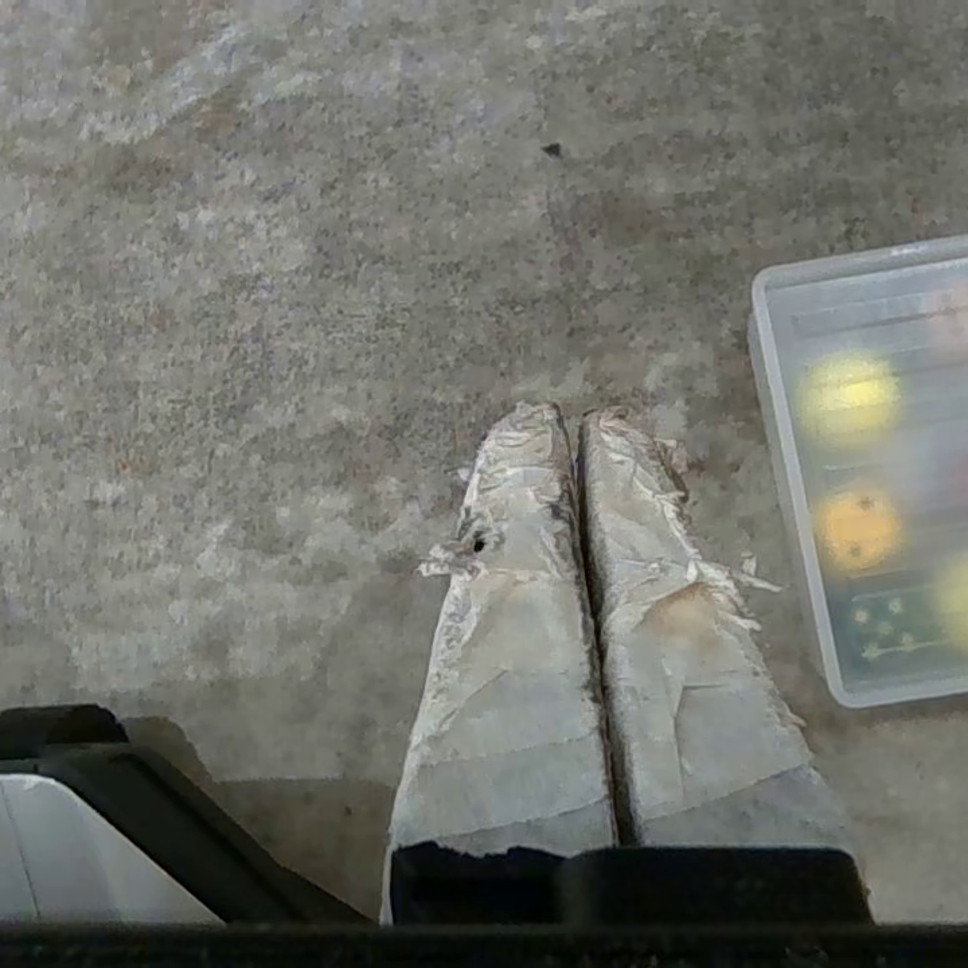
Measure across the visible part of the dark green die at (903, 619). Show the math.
Real size ≈ 5.1 cm
Edges: (850, 629), (932, 614)
Apparent size = √((932 − 850)² + (629 − 614)²) = 83 px
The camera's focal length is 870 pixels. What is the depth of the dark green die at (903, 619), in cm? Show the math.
Depth = focal length × real size ÷ apparent size = 870 × 5.1 ÷ 83 = 53.5 cm
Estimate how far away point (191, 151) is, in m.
0.668
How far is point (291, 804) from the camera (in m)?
0.600
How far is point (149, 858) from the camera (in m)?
0.357
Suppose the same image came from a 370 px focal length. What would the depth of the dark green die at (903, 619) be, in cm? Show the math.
Depth = focal length × real size ÷ apparent size = 370 × 5.1 ÷ 83 = 22.7 cm
